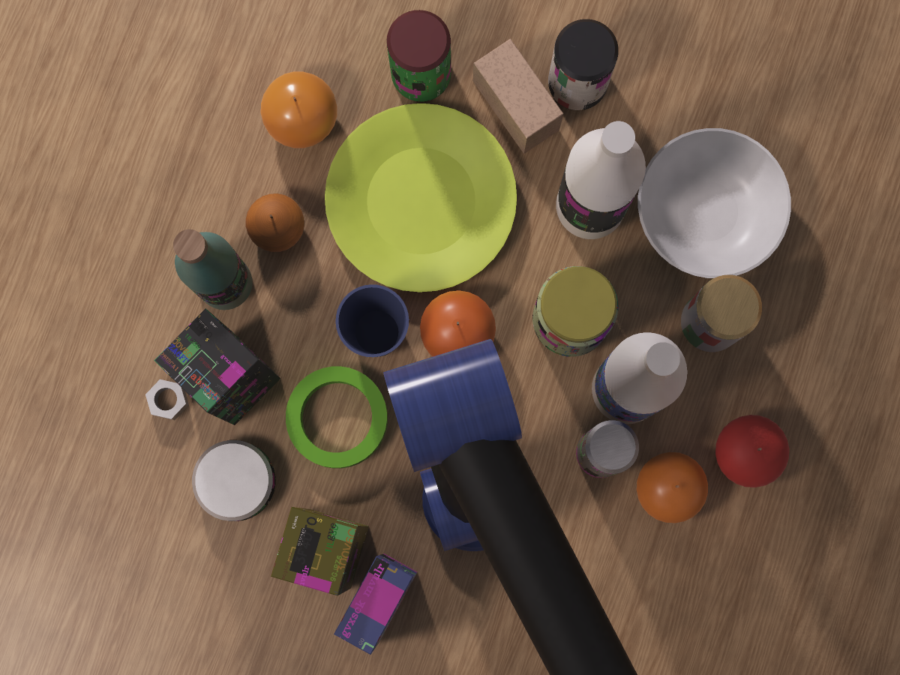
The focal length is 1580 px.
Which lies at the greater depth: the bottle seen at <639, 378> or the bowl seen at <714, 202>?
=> The bowl.
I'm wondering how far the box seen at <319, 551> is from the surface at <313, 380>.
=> 24 cm.
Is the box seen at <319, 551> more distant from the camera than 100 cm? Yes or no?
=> Yes.
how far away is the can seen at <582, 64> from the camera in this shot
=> 162 cm.
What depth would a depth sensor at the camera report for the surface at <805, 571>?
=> 168 cm.
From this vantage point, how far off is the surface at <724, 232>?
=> 172 cm.
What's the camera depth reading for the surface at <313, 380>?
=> 168 cm.
